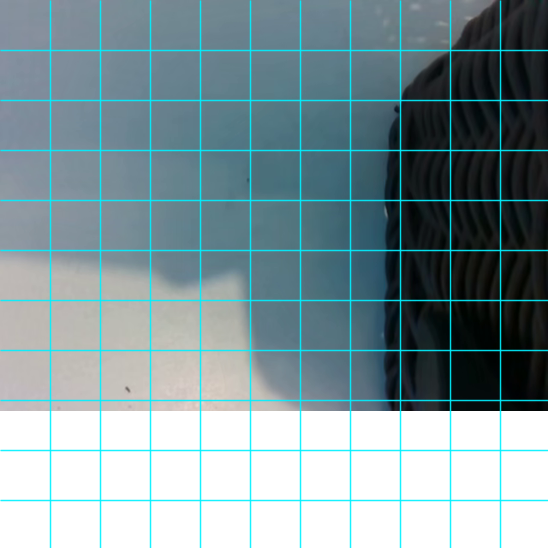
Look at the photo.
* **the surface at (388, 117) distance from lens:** 0.161 metres
